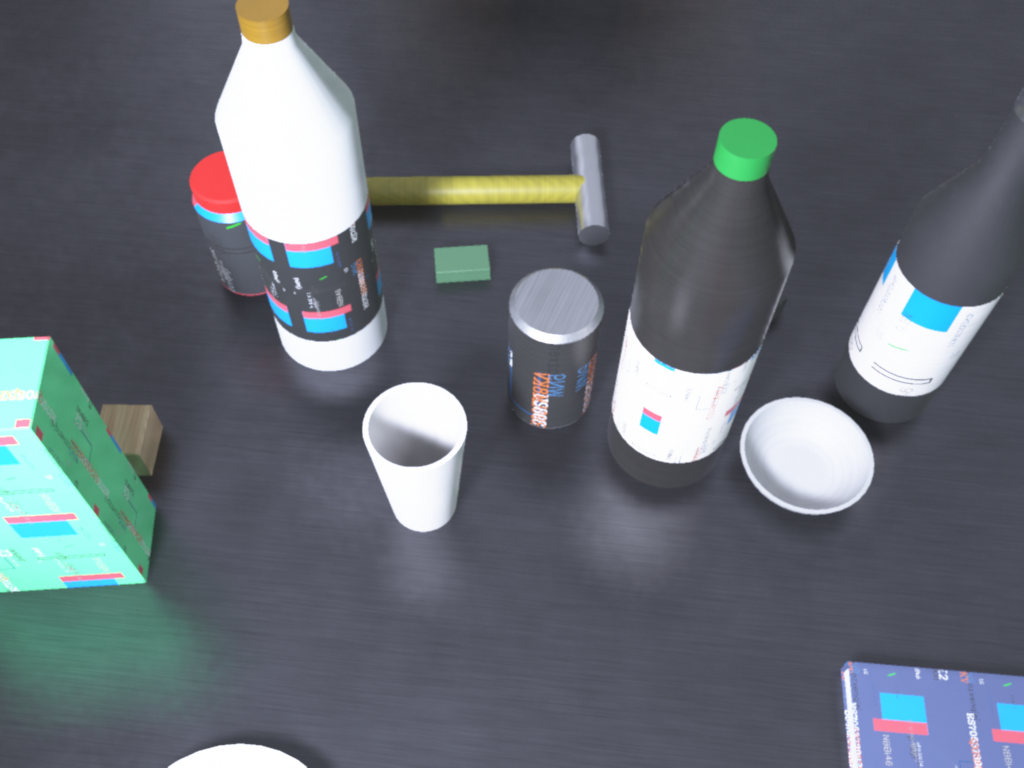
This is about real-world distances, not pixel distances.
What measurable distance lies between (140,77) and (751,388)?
2.171 ft

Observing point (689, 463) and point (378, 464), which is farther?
point (689, 463)

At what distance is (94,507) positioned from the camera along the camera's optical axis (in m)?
0.626

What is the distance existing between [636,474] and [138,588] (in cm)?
36.7

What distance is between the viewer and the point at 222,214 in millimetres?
775

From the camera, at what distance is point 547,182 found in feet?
2.955

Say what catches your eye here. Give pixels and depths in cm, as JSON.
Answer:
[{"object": "cup", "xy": [416, 441], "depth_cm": 73.0}, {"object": "bowl", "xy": [806, 456], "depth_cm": 77.9}]

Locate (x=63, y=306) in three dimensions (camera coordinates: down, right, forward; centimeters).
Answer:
(-6.5, -37.4, 85.0)

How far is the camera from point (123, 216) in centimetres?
90.5

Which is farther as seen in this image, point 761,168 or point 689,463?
point 689,463

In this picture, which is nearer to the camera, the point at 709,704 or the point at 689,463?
the point at 709,704

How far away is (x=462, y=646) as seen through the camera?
2.292 feet

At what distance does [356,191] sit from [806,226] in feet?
1.415

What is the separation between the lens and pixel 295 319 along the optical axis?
76.7 cm

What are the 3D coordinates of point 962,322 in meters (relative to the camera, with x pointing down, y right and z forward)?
(-0.042, 0.304, 0.689)

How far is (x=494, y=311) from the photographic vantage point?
2.803ft

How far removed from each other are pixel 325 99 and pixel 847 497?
17.98 inches

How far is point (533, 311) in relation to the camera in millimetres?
703
